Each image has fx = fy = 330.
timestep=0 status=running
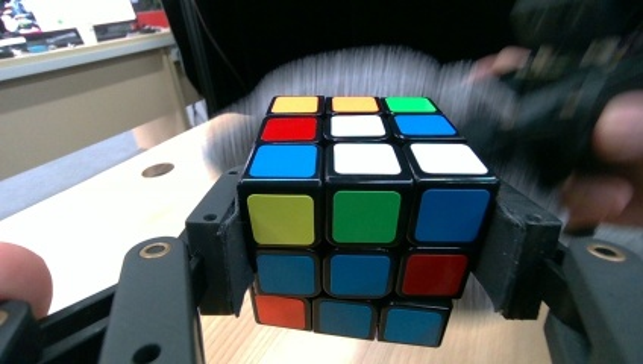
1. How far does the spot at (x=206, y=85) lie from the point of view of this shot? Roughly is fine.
1.5m
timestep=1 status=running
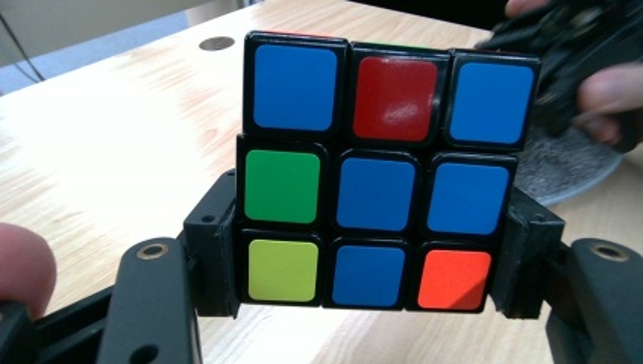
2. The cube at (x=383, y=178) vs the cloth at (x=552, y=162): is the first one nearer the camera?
yes
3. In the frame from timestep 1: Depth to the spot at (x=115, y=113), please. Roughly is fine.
0.3m
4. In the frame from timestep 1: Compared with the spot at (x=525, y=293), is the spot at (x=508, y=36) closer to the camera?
no
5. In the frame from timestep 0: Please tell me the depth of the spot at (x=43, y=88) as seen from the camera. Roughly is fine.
1.3m
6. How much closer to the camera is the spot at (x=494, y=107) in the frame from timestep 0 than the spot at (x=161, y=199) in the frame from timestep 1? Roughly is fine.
0.1m
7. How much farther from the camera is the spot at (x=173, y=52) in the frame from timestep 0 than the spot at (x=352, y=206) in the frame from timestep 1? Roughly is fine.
1.7m
